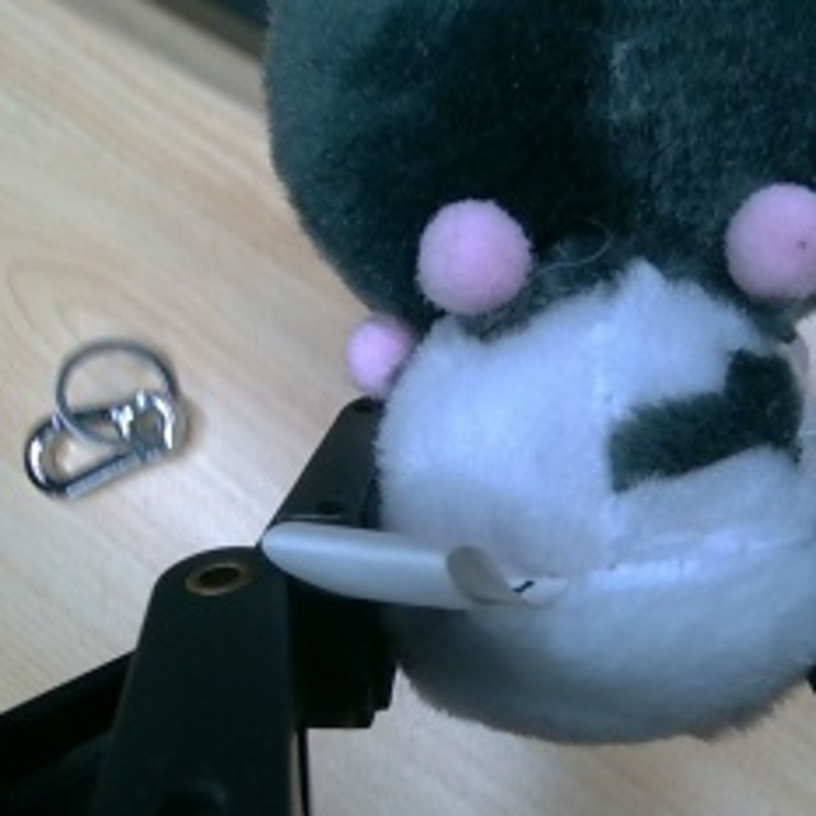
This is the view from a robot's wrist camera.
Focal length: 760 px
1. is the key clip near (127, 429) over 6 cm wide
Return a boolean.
false
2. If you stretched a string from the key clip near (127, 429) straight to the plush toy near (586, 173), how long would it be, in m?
around 0.188 m
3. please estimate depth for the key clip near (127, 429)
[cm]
around 21.1 cm
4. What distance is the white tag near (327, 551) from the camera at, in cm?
around 6.8 cm
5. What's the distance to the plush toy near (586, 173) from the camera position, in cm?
around 6.4 cm
